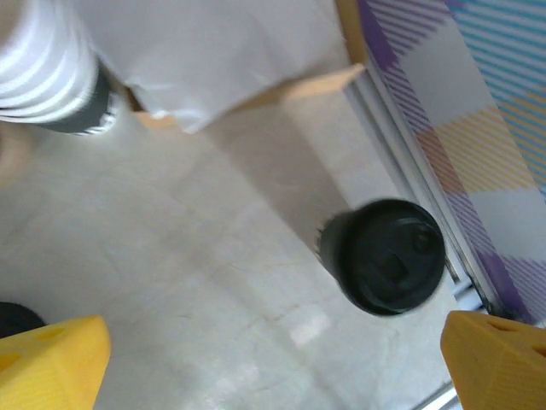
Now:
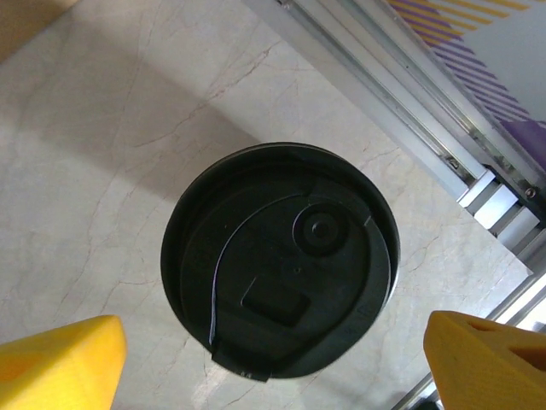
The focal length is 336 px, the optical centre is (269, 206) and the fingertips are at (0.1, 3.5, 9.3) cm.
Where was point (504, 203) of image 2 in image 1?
[474, 303]
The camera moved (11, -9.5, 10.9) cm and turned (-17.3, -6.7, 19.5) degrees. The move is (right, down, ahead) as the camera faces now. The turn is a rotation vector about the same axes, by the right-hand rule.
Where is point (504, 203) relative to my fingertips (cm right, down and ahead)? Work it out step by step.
Match in image 1: (474, 303)
Lens distortion: small
With the camera's turn undone = (474, 303) rotated by (17.3, 6.7, -19.5) degrees = (535, 119)
Parallax in y = 119 − 203 = -84 px
Pixels from centre = 119 − 206 = -87 px
Depth = (focal length × move down − pixels from centre × move ahead) / parallax = (336 × (-9.5) − (-87) × 10.9) / (-84) = (-3192 − (-948.3)) / (-84) = -2243.7 / (-84) = 26.7 cm
Right of the camera ≈ 18.9 cm
Down from the camera ≈ -0.2 cm
From the fingertips = (right, down, depth) − fingertips = (18.9, -0.2, 26.7) − (0.1, 3.5, 9.3) = (18.8, -3.7, 17.4) cm
Between the fingers? no
